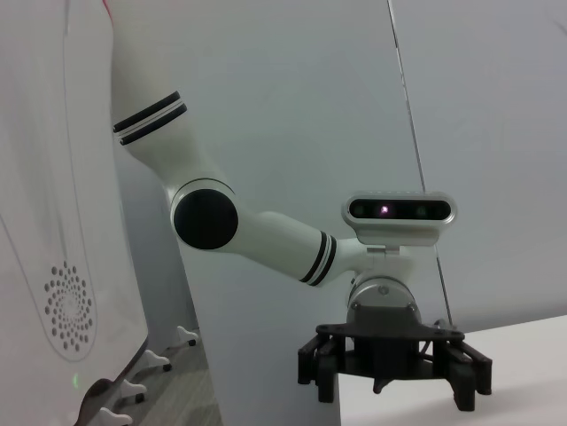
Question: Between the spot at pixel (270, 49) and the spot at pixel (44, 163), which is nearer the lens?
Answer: The spot at pixel (44, 163)

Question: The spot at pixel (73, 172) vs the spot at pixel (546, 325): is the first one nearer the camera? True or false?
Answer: True

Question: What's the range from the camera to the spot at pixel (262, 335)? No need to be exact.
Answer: Approx. 86 cm

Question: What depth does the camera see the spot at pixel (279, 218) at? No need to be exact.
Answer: Approx. 54 cm

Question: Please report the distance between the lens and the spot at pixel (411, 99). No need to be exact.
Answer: Approx. 80 cm

